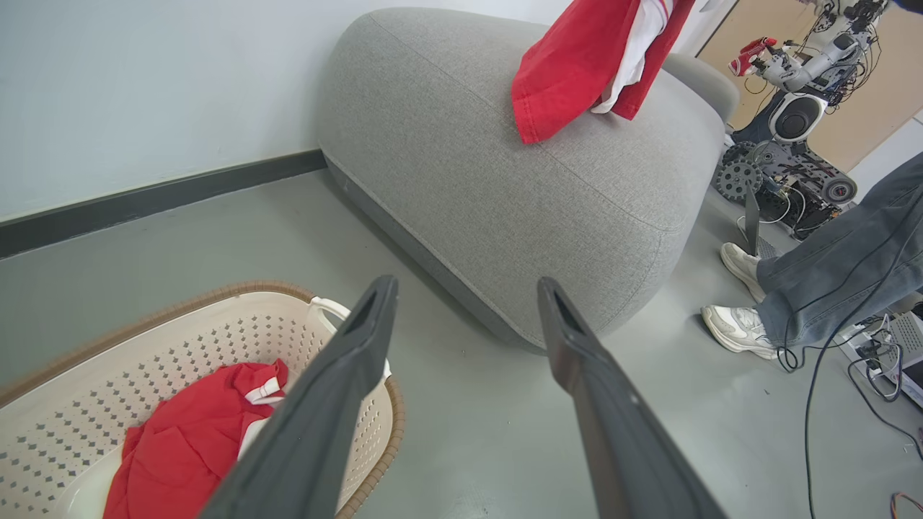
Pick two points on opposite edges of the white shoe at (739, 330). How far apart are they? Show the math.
Real size ≈ 11.5 cm
Edges: (735, 352), (745, 307)
Apparent size = √((745 - 735)² + (352 - 307)²) = 46 px
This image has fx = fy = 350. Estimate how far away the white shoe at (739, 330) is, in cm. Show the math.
Distance from the camera = focal length × real size / apparent size = 350 × 11.5 / 46 = 87.5 cm
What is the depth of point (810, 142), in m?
1.59
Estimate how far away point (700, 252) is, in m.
1.17
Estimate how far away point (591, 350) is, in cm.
8.9
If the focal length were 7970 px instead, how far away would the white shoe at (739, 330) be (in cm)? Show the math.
Distance from the camera = focal length × real size / apparent size = 7970 × 11.5 / 46 = 1992.5 cm
